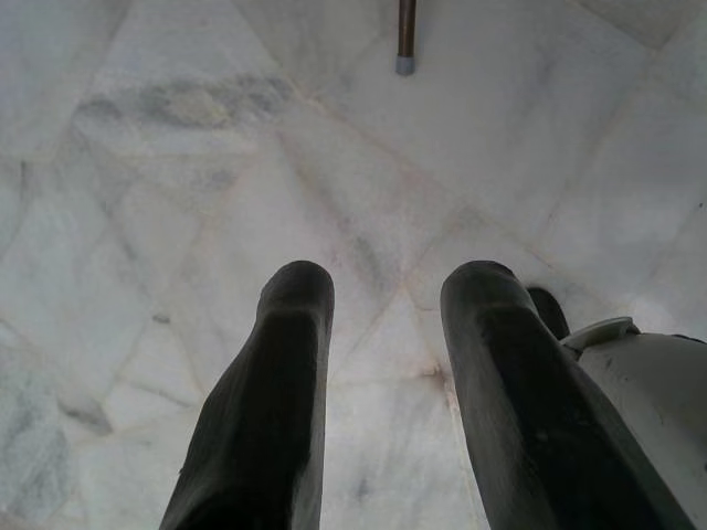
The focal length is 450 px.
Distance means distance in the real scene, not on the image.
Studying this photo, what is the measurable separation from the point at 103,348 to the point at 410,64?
0.654 m

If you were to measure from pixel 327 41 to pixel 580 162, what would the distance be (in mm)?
375

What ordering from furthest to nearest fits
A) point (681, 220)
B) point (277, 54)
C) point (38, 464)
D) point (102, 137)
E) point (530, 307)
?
point (38, 464) > point (102, 137) > point (277, 54) > point (681, 220) > point (530, 307)

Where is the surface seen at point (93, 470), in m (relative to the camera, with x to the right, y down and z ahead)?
(-0.453, 0.357, 0.777)

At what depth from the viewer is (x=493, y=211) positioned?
60.0 centimetres

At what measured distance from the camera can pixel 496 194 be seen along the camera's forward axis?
59.8 centimetres

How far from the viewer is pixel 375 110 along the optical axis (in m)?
0.624

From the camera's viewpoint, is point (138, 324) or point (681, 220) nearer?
point (681, 220)

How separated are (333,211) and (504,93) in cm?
27.4

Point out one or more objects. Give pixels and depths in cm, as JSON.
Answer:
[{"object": "table leg", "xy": [407, 33], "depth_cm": 56.0}, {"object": "floor", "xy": [198, 165], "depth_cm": 68.8}]

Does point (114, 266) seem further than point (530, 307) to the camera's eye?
Yes

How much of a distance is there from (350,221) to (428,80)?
215 mm

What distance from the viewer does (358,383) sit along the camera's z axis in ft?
2.160

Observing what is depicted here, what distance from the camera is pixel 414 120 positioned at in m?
0.614

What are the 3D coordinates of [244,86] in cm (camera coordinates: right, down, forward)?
(-16.5, -25.7, 66.3)

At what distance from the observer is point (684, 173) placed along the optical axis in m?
0.552

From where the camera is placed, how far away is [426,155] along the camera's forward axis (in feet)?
2.012

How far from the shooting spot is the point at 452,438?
63.3cm
